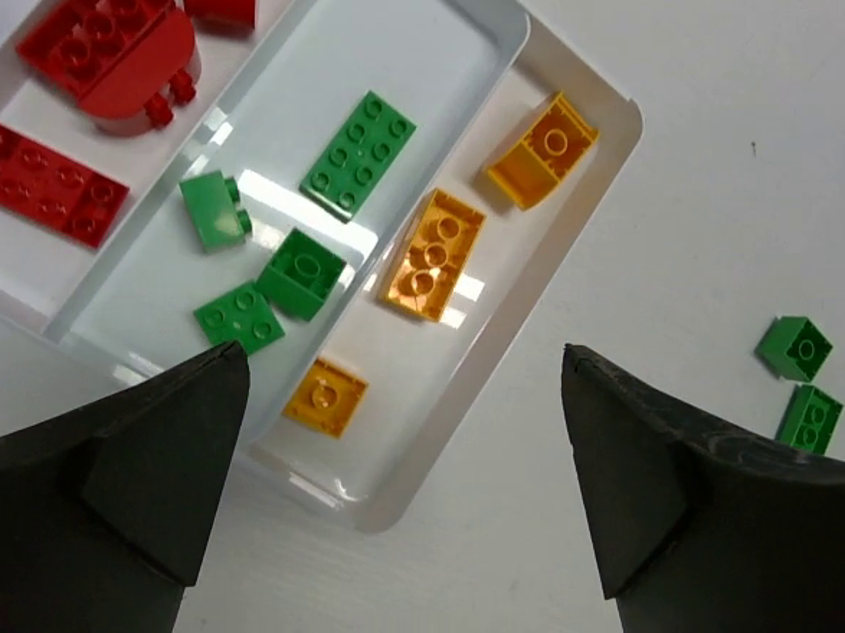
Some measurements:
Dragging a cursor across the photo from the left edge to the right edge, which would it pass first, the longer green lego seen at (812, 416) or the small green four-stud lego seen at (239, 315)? the small green four-stud lego
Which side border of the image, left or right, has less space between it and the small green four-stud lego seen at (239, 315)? left
